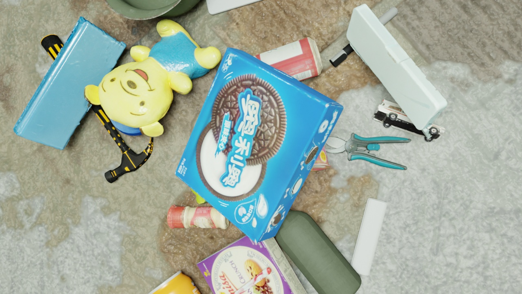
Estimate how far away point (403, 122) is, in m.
0.608
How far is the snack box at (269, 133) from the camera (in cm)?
58.2
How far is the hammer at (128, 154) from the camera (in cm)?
72.7
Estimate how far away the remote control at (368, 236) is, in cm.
64.0
